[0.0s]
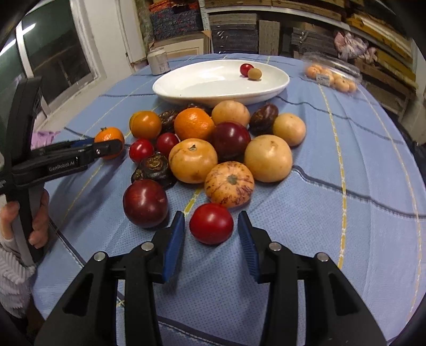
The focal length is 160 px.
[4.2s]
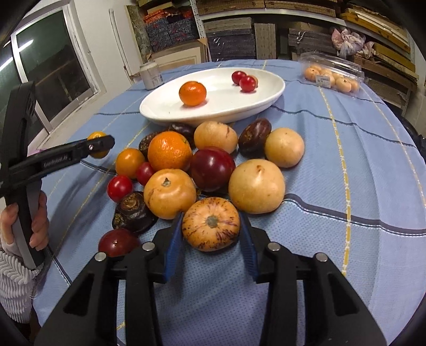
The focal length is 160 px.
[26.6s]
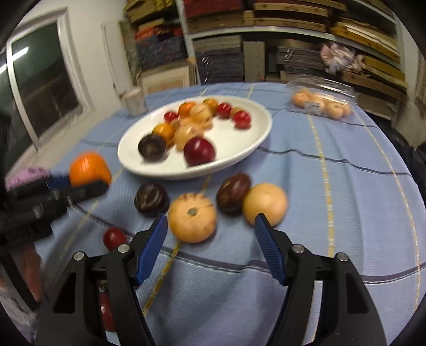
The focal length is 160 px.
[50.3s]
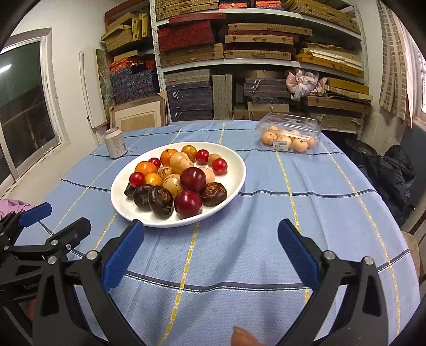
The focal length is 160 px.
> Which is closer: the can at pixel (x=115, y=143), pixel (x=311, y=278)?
Pixel (x=311, y=278).
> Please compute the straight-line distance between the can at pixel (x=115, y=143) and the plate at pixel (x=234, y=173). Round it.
Roughly 0.38 m.
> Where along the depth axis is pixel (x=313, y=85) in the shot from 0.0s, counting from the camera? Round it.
Roughly 0.30 m.
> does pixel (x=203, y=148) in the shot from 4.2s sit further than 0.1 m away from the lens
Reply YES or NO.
YES.
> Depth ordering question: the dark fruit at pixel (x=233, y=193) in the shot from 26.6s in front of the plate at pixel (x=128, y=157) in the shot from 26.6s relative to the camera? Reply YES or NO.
YES.
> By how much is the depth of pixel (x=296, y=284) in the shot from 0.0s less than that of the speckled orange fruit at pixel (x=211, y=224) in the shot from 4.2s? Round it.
0.06 m.
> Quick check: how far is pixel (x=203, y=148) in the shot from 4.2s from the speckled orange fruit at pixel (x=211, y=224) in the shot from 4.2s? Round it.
Roughly 0.07 m.
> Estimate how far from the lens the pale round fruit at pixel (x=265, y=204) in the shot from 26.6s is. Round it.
Roughly 0.14 m.
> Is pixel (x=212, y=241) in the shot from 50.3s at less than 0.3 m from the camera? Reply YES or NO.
YES.
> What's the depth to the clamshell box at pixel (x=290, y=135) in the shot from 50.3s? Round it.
Roughly 0.39 m.
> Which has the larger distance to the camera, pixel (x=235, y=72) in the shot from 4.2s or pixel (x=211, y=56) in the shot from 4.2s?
Pixel (x=211, y=56) in the shot from 4.2s.
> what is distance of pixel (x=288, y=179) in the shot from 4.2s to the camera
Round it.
Roughly 0.14 m.
